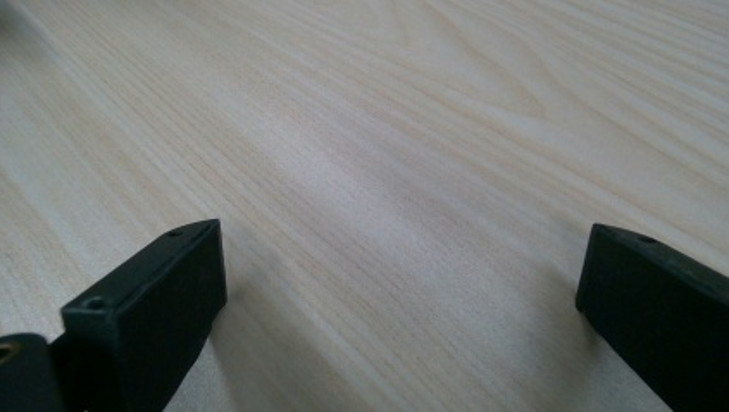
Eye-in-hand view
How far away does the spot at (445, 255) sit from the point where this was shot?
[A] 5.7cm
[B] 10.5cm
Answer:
[B] 10.5cm
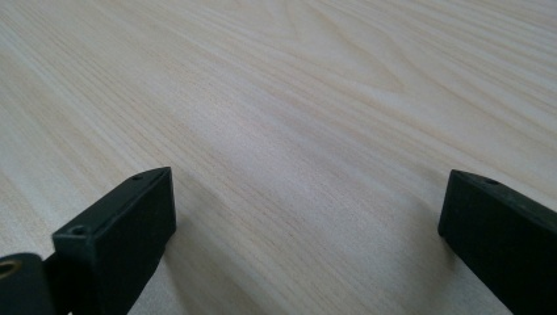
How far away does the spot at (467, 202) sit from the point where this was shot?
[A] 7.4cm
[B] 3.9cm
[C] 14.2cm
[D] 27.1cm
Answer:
[A] 7.4cm
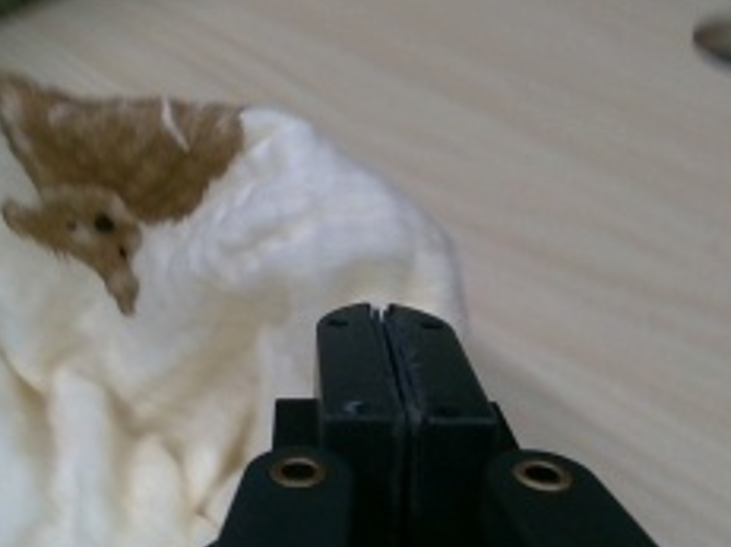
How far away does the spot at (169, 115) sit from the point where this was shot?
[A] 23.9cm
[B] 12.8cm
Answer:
[B] 12.8cm
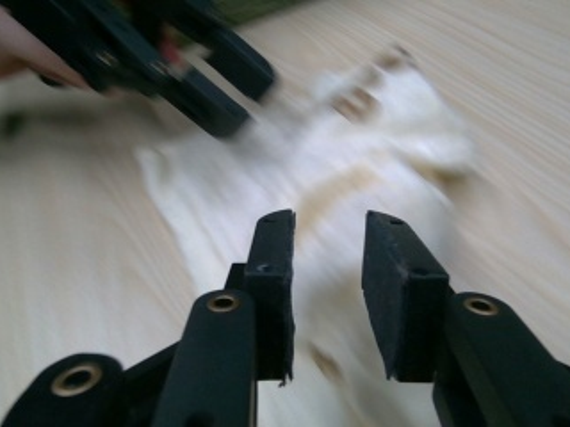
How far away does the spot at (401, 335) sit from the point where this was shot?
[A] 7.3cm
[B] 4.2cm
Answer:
[A] 7.3cm
